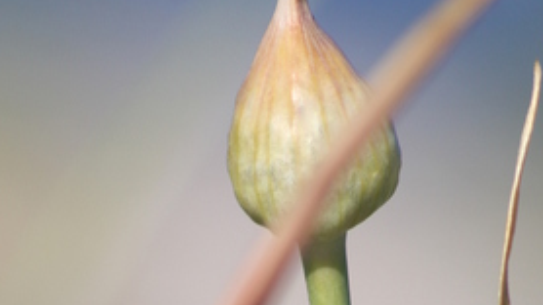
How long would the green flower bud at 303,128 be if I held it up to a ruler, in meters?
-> 0.030 m
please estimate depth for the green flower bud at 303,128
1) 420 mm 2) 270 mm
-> 2
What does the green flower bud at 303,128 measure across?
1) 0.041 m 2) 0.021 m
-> 2
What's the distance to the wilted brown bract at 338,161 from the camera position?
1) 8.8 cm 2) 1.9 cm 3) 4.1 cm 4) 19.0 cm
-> 4
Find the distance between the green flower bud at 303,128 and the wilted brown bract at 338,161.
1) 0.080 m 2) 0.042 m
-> 1
